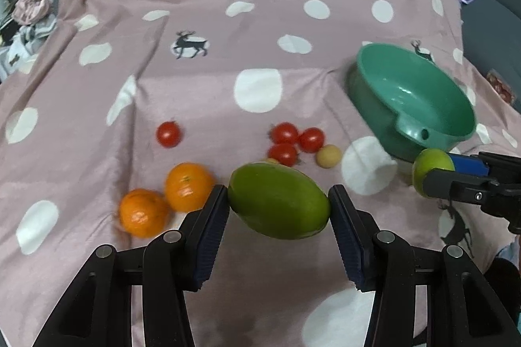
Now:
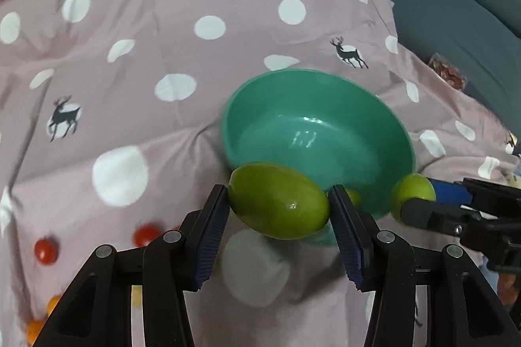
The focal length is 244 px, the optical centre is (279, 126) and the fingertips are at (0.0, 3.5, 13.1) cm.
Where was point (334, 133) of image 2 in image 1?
[419, 104]
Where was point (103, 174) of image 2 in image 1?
[244, 85]
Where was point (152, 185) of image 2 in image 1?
[284, 102]
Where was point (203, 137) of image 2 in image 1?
[330, 76]
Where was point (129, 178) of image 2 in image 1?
[263, 93]
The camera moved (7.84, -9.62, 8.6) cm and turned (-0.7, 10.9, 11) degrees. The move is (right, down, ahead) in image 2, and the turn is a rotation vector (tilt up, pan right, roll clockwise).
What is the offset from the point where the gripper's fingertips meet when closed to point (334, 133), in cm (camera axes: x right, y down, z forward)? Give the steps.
Match in image 1: (419, 104)
Lens distortion: too large to triangulate
Estimated depth ≈ 33.6 cm
Right of the camera = (x − centre x) × depth ÷ focal length = (334 − 279) × 33.6 ÷ 244 = 7.6 cm
Down from the camera = (y − centre y) × depth ÷ focal length = (133 − 126) × 33.6 ÷ 244 = 1.0 cm
From the fingertips = (right, down, depth) − fingertips = (7.6, 1.0, 33.6) − (0.0, 3.5, 13.1) = (7.6, -2.5, 20.5) cm
Between the fingers? no
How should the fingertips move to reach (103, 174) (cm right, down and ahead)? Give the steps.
Match in image 1: (244, 85)
Lens distortion: too large to triangulate
Estimated depth ≈ 21.2 cm
Right of the camera ≈ -19.2 cm
Down from the camera ≈ 5.2 cm
From the fingertips = (right, down, depth) − fingertips = (-19.2, 5.2, 21.2) − (0.0, 3.5, 13.1) = (-19.2, 1.7, 8.1) cm
Between the fingers? no
